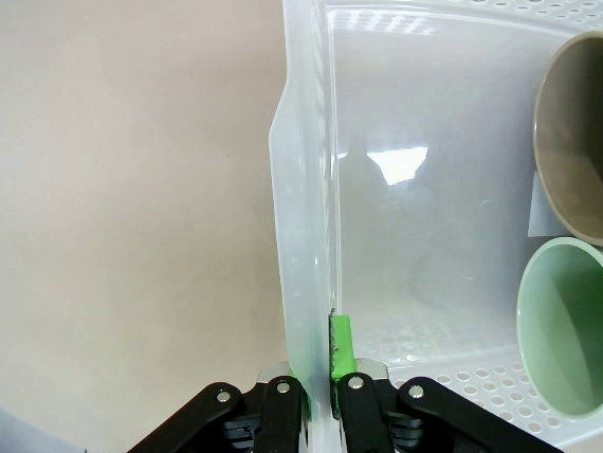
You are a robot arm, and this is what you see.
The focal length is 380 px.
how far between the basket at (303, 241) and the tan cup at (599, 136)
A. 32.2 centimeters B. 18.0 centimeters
B.
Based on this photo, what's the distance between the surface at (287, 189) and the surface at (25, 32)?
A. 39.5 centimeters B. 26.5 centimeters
B.
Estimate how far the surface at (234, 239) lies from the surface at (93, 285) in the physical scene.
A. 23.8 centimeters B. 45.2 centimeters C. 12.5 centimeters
C.
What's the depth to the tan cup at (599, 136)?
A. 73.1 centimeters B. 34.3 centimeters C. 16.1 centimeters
C.
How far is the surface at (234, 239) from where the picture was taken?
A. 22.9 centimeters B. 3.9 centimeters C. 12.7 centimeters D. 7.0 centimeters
A.
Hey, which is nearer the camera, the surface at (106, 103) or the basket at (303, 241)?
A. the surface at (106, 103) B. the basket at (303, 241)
B.
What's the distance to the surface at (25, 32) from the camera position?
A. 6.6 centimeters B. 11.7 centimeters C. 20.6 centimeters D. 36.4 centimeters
C.
